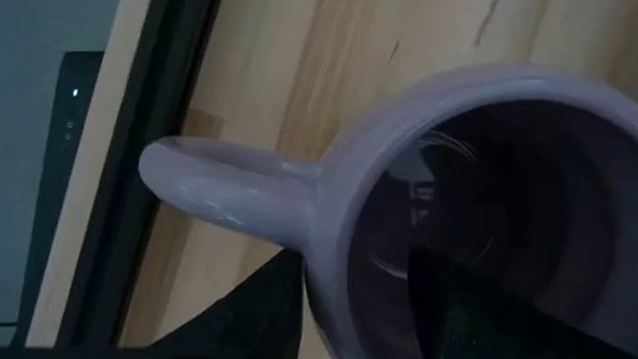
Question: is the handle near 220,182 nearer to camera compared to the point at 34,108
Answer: Yes

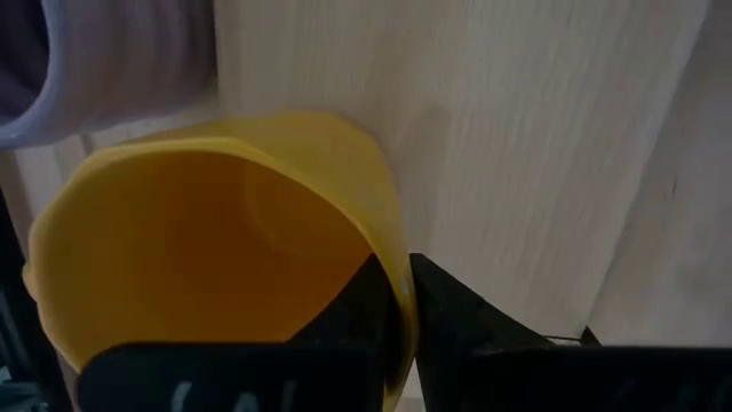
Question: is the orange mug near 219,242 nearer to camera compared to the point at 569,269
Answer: Yes

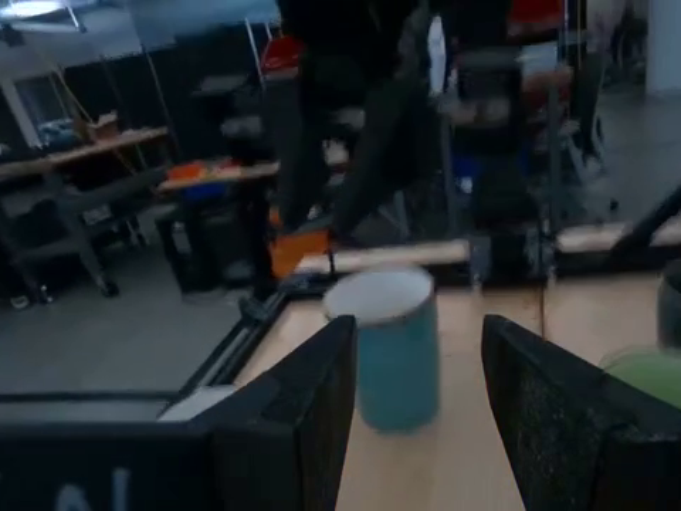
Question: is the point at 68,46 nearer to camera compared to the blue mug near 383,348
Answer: No

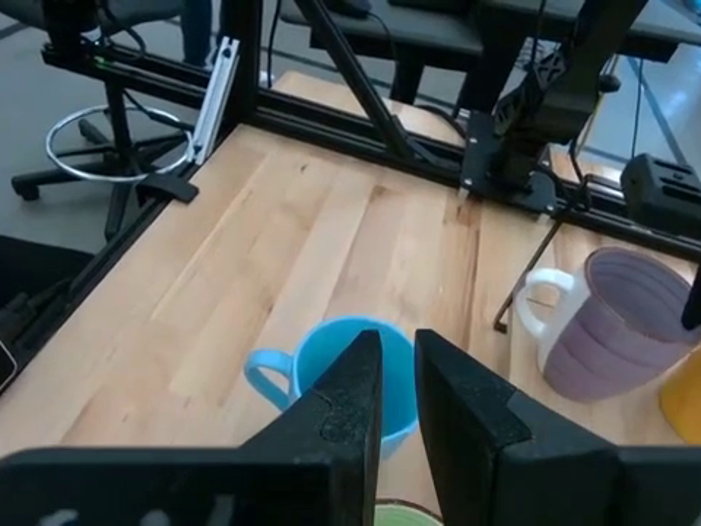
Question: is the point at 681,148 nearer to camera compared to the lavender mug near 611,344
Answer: No

